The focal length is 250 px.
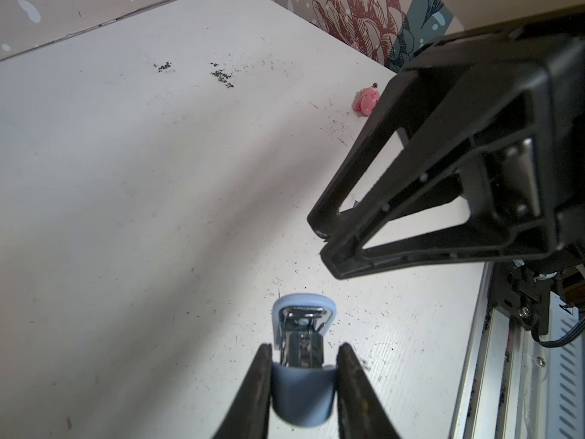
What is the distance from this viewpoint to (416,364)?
0.259m

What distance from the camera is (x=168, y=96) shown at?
38.2cm

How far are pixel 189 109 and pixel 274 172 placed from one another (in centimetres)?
16.1

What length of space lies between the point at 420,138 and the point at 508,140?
0.076 ft

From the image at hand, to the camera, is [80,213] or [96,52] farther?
[96,52]

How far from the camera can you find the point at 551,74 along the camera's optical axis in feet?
0.193

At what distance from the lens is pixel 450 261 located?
0.094 metres

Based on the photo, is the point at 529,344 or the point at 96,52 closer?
the point at 529,344

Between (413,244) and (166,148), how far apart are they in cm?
33.8

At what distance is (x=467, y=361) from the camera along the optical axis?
10.57 inches

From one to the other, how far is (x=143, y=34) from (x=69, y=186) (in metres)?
0.305

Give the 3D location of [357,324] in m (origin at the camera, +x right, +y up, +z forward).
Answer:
(0.071, -0.107, 0.270)

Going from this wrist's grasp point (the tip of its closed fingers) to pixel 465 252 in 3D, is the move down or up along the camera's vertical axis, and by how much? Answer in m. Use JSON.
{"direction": "up", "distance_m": 0.037}

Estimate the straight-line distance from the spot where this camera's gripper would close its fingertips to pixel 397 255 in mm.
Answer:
52

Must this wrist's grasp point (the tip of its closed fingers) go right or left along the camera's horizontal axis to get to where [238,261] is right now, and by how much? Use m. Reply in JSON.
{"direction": "left", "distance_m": 0.063}

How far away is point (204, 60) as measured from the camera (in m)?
0.433

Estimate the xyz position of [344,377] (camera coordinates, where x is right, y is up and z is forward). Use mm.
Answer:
(16, -45, 75)

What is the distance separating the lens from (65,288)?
0.248 m

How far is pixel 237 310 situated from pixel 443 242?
0.216 meters

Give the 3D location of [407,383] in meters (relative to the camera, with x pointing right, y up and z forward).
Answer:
(0.118, -0.156, 0.250)

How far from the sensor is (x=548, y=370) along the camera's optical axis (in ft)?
0.893

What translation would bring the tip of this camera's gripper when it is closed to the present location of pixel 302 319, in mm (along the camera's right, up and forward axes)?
(1, 11, 6)

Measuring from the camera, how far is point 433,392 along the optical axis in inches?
9.84

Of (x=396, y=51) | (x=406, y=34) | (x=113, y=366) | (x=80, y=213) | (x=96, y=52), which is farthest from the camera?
(x=396, y=51)

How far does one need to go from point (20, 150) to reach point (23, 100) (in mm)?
83

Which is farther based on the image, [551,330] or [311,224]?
[551,330]

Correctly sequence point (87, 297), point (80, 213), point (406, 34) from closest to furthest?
point (87, 297) < point (80, 213) < point (406, 34)
